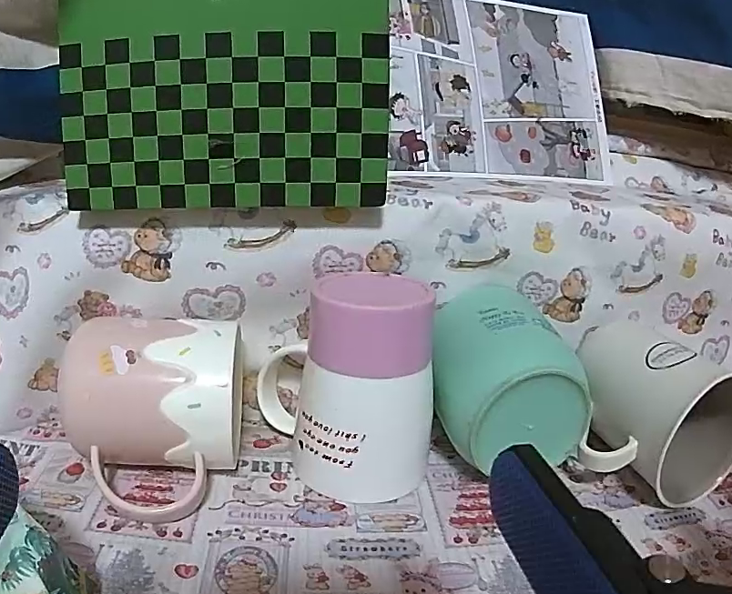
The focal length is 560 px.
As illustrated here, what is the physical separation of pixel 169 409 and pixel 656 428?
0.253 m

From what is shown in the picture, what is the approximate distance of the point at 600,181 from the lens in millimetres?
447

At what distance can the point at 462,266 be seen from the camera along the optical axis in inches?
13.41

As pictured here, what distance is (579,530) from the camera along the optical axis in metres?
0.081

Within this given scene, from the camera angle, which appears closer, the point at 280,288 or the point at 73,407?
the point at 73,407

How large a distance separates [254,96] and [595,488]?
0.291m

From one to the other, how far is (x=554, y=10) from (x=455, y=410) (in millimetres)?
369

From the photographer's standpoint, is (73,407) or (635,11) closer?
(73,407)

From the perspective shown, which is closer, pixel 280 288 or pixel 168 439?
pixel 168 439

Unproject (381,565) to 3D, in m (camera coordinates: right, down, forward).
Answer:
(0.012, 0.124, 0.240)

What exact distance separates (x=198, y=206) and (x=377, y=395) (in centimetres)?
13.5

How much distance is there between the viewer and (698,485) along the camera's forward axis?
0.294 meters

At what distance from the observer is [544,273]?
0.350 metres

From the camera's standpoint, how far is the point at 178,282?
0.307 meters

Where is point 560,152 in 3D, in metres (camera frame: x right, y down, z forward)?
(0.166, -0.117, 0.439)

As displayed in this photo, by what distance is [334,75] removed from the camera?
0.271 meters

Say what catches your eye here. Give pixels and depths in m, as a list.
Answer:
- pale grey mug [676, 409]: 0.259 m
- mint cup [508, 382]: 0.274 m
- pink-and-white cup [367, 396]: 0.270 m
- pink mug [148, 400]: 0.255 m
- green-and-black checkered box [226, 95]: 0.265 m

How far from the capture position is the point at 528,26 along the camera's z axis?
1.425 feet
